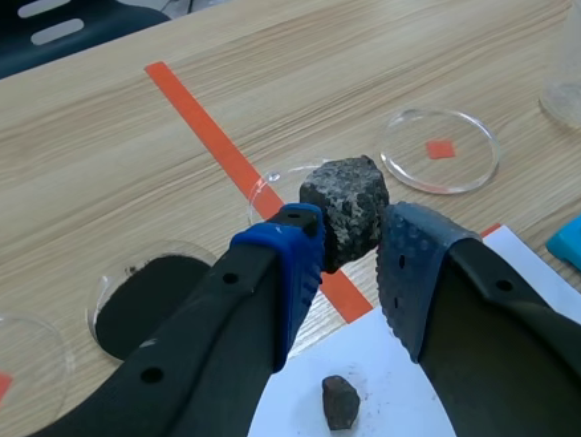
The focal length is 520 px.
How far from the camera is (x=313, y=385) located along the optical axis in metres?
0.293

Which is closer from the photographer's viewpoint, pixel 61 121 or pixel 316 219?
pixel 316 219

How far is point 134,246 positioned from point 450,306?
0.927ft

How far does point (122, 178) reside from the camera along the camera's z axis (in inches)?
15.78

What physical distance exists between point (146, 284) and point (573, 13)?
36.3cm

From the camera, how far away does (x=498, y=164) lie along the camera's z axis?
40.0cm

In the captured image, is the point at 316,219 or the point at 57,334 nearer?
the point at 316,219

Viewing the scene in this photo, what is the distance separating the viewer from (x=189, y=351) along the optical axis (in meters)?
0.084

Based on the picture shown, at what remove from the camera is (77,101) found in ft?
1.517

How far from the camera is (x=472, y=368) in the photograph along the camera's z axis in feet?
0.348

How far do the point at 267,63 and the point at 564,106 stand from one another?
0.854ft

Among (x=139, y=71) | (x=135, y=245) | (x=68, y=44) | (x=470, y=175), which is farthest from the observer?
(x=68, y=44)

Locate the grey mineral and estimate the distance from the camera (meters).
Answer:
(344, 206), 0.155 meters

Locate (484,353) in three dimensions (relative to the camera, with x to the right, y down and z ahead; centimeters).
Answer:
(3.8, 2.6, 10.1)

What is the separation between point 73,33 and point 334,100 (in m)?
0.840

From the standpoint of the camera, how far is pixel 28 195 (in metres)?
0.392

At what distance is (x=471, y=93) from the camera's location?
457 millimetres

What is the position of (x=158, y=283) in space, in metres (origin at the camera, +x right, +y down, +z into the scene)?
(-0.085, 0.042, 0.337)
